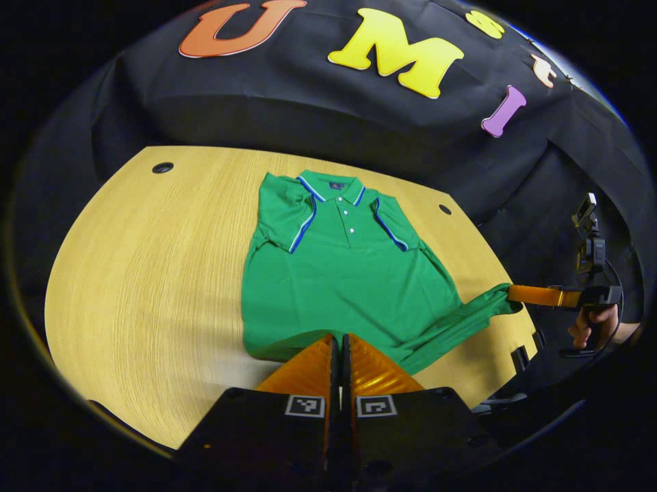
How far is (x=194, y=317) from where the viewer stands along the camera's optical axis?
202 millimetres

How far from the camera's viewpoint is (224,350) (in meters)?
0.189

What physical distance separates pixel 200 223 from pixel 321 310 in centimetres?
23.4

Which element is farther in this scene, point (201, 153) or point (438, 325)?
point (201, 153)

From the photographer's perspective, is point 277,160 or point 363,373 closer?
point 363,373

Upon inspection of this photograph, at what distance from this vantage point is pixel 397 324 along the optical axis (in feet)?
0.895

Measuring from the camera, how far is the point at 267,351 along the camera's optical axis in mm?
186

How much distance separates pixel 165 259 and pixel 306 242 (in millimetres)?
214

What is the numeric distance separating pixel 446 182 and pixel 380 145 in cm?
30.8

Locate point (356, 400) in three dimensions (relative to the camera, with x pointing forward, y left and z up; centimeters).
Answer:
(6.2, -0.9, -6.6)

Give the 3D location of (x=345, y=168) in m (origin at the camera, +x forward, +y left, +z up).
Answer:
(0.599, -0.046, 0.257)

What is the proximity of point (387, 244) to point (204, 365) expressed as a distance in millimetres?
357

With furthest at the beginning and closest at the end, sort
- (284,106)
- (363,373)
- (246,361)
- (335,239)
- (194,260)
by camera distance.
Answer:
(284,106) > (335,239) > (194,260) > (246,361) > (363,373)

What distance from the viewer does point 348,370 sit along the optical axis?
9.6 centimetres

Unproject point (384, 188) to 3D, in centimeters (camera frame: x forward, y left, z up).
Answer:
(57.4, -15.3, 18.1)

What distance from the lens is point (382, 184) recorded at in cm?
59.4

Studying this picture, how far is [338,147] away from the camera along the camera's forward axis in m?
0.576

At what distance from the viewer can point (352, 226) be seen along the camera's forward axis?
394 millimetres

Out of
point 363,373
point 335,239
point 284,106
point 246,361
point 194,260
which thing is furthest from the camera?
point 284,106

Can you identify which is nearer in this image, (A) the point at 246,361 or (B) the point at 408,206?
(A) the point at 246,361

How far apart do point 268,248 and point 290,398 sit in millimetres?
257

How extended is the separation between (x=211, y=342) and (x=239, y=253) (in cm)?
14.2

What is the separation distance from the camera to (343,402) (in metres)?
0.070
